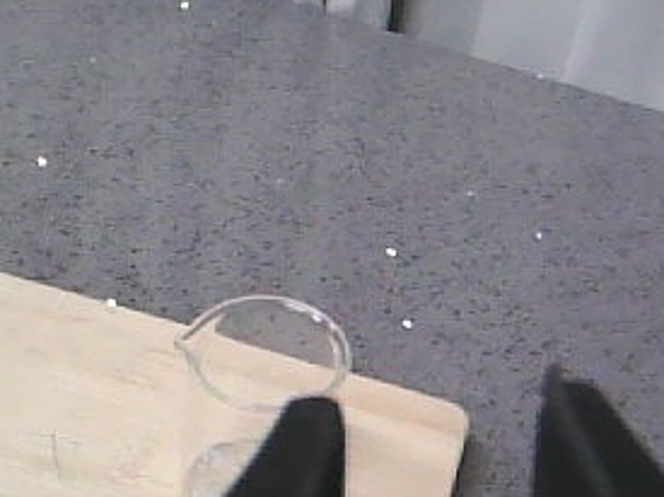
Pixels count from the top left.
Comparing point (298, 462) and point (42, 13), the smaller distance from the camera belongs to point (298, 462).
Comparing point (97, 80) and point (607, 488), the smaller distance from the camera belongs to point (607, 488).
Comparing point (39, 34) and point (97, 247), the smaller distance from the camera belongs to point (97, 247).
The picture puts point (131, 85) at a depth of 61.8 cm.
